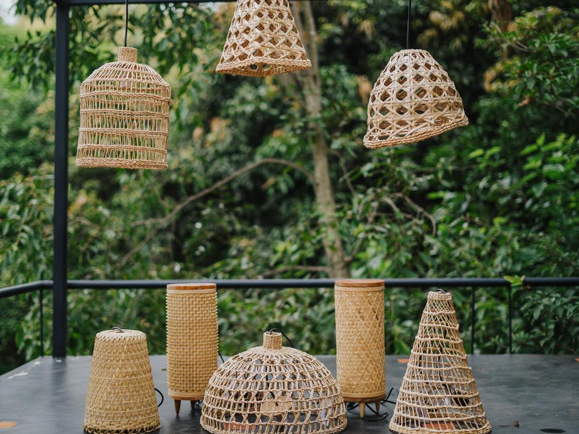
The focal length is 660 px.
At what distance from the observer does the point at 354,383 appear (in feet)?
7.99

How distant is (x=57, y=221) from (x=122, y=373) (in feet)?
5.06

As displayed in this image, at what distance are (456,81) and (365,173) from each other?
106 inches

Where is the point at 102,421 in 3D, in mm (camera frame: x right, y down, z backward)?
(-643, 706, -2261)

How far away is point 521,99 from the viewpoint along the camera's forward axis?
449cm

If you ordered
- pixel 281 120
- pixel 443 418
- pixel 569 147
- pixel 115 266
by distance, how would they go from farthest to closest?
pixel 281 120 > pixel 115 266 > pixel 569 147 > pixel 443 418

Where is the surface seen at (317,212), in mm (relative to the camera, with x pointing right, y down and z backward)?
(226, -38, -5249)

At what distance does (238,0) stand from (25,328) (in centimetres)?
339

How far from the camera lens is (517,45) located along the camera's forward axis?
172 inches

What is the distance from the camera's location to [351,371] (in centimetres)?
244

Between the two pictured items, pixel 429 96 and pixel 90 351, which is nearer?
pixel 429 96

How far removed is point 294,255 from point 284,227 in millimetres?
2299

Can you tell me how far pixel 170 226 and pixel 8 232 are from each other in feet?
6.99

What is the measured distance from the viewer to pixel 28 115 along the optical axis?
9207 mm

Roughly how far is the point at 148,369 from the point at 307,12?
424cm

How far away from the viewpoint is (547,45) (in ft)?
13.0

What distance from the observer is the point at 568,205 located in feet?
15.7

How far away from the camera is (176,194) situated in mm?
7812

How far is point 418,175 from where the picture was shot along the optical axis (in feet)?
22.2

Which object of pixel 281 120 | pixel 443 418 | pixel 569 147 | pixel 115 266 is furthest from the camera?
pixel 281 120

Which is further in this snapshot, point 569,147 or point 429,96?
point 569,147

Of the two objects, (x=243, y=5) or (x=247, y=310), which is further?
(x=247, y=310)

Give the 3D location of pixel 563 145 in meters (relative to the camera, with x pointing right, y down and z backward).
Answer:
(1.97, -0.52, -4.78)
